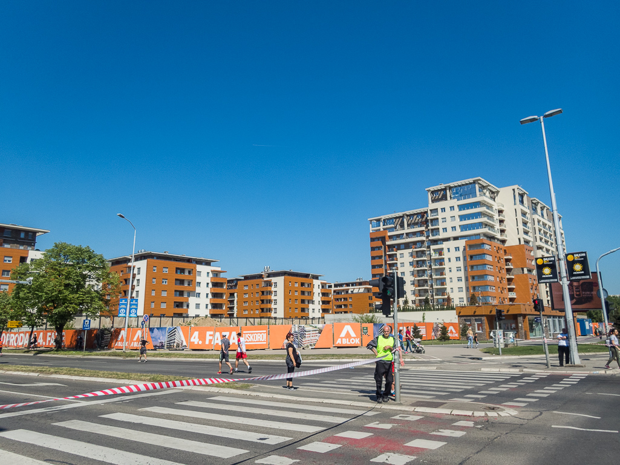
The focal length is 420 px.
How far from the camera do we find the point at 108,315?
1891 inches

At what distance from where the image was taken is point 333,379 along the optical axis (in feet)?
51.7

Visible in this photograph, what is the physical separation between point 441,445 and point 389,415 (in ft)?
7.74

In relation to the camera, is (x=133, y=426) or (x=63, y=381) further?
(x=63, y=381)

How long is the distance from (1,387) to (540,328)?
249 feet

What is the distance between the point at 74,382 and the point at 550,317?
80.2 m

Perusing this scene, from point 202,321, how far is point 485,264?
55367 mm

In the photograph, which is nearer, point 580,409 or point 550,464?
point 550,464

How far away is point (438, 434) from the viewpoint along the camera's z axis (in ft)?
22.9

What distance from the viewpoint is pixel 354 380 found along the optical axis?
50.7 ft

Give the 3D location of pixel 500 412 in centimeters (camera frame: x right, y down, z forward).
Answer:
(386, 365, 847)

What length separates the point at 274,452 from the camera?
236 inches

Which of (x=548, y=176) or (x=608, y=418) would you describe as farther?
(x=548, y=176)

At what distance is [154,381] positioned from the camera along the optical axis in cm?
1352

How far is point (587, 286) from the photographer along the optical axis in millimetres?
44750

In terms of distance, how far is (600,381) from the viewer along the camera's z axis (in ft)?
48.5

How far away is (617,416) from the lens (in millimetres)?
8430

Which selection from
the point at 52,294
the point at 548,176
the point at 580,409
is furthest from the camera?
the point at 52,294

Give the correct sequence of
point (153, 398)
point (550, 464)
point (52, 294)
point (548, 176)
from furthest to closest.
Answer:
point (52, 294), point (548, 176), point (153, 398), point (550, 464)

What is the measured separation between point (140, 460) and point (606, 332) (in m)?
23.9

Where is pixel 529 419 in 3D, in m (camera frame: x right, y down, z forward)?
(4.25, 3.63, 8.10)

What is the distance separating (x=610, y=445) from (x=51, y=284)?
141ft

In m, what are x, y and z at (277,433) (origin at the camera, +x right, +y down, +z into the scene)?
(-0.54, 3.41, 7.11)
